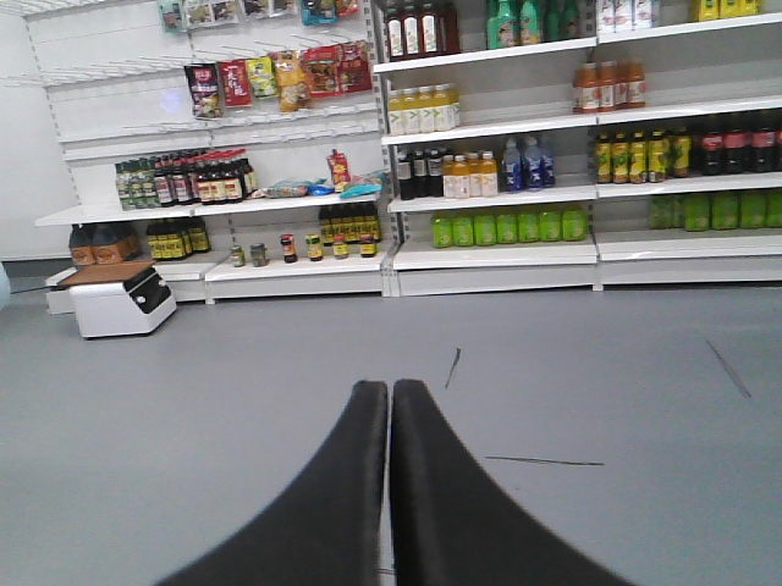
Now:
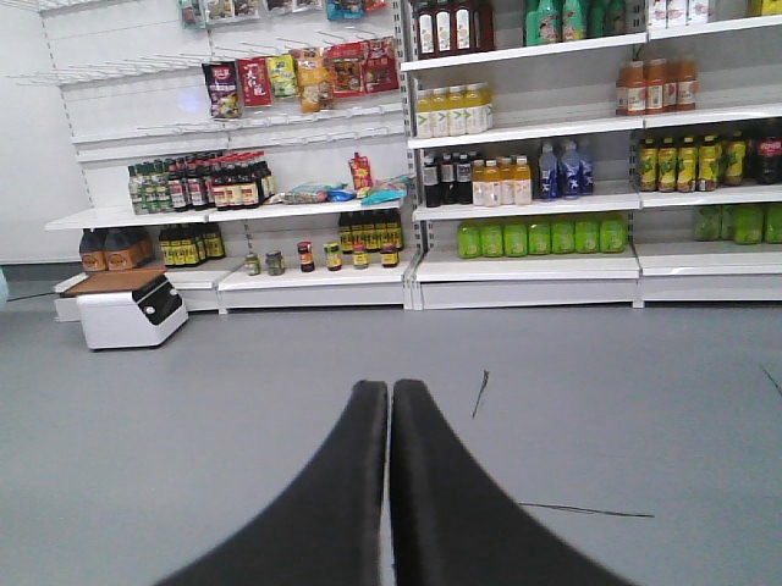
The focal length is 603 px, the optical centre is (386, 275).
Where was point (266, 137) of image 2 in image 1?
[248, 135]
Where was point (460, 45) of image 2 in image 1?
[427, 49]
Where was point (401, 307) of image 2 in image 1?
[379, 294]
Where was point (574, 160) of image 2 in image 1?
[536, 155]
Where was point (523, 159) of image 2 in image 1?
[489, 154]
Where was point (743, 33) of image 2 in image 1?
[684, 37]
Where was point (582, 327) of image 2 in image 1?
[546, 308]
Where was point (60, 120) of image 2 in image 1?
[46, 120]
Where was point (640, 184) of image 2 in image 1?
[597, 177]
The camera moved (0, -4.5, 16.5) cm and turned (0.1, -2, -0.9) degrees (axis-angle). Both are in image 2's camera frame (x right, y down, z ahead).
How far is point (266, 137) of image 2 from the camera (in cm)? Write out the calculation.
Same point in image 1: (248, 135)
Lens distortion: small
With the camera's turn undone = (248, 135) rotated by (-0.1, 2, 0.9) degrees = (272, 135)
Disparity in x = 272 - 266 = 6 px, too small to triangulate
Depth by eye ≈ 290.8 cm
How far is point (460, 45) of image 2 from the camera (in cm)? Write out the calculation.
Same point in image 1: (427, 49)
Lens distortion: small
With the camera's turn undone = (427, 49) rotated by (-0.1, 2, 0.9) degrees = (452, 50)
Disparity in x = 452 - 460 = -8 px, too small to triangulate
Depth by eye ≈ 228.5 cm
